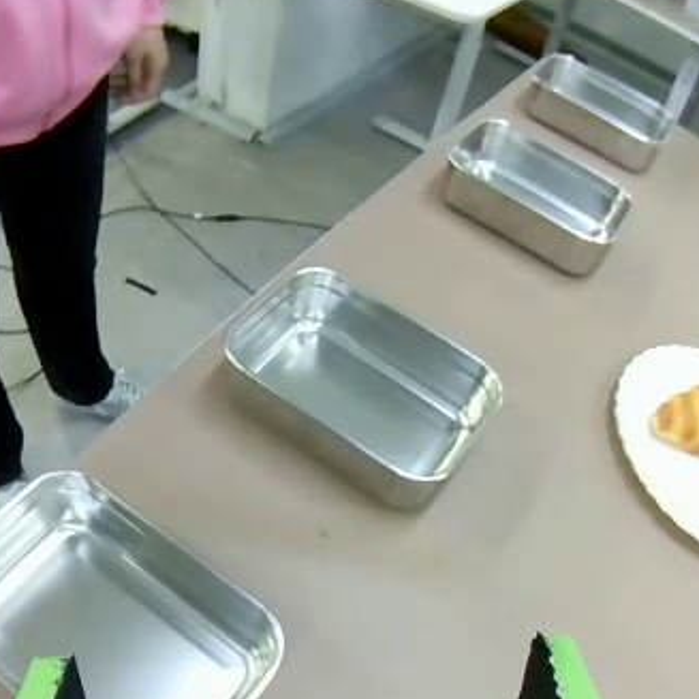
The overall length of the container at column 377, row 396 works out to 19.1 cm.
The depth of the container at column 377, row 396 is 59.2 cm.
